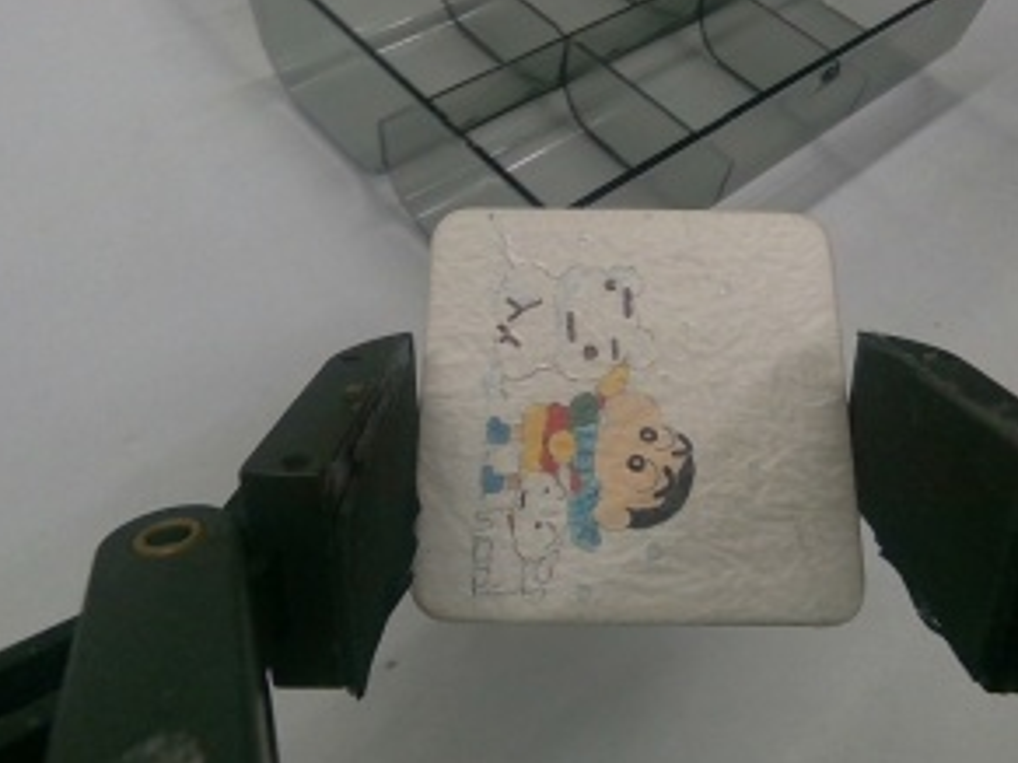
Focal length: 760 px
The real-world width of the square white cartoon-printed card at (634,474) is close to 50mm.
